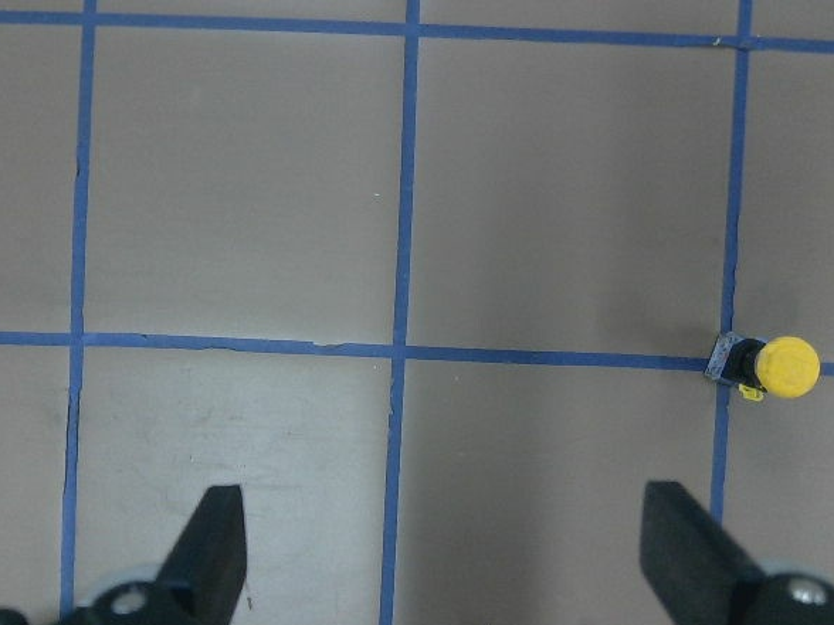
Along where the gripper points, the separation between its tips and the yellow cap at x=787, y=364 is 251 millimeters.
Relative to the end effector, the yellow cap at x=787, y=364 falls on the right.
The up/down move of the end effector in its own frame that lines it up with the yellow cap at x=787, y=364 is 29 millimeters down.
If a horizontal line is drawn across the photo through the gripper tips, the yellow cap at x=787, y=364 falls above it.
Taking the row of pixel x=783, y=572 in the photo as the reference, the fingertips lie above it.
